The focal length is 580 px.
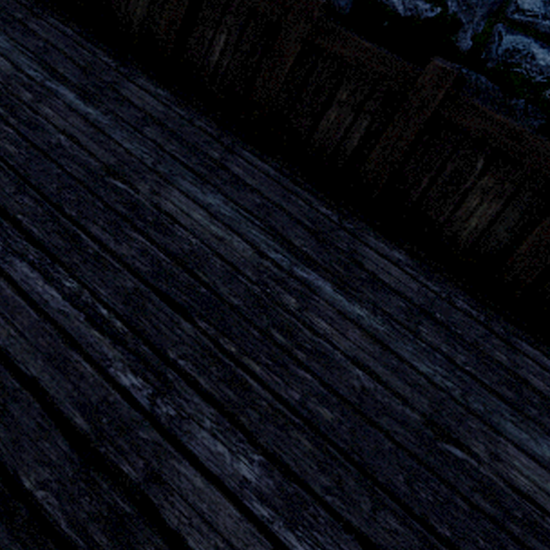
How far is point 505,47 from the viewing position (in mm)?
3624

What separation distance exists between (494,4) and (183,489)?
3217mm

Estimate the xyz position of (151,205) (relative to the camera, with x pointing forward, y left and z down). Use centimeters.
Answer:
(305, 68, -38)

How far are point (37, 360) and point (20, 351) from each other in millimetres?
69

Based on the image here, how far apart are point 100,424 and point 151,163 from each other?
5.70ft

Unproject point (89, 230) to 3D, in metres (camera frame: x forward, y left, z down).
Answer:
(2.70, 0.90, -0.22)

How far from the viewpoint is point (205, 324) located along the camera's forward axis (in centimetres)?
262

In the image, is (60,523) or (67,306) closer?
(60,523)

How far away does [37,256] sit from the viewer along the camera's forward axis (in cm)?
242

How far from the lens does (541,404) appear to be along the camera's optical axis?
3368mm

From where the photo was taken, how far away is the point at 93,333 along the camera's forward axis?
229cm

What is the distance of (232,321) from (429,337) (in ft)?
3.84

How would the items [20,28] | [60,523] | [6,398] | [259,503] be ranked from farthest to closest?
1. [20,28]
2. [259,503]
3. [6,398]
4. [60,523]

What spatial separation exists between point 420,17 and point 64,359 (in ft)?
10.1

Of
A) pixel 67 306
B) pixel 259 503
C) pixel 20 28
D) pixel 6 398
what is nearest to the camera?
pixel 6 398

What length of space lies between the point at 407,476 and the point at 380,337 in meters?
0.74

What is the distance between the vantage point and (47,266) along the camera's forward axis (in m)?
2.41

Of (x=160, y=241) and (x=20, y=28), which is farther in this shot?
(x=20, y=28)

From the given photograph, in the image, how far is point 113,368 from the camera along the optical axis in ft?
7.32

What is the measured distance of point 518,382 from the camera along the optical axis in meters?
3.41

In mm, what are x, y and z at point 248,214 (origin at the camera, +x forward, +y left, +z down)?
(3414, 169, -371)

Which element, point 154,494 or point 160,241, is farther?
point 160,241

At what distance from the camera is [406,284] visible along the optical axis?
3.62 meters
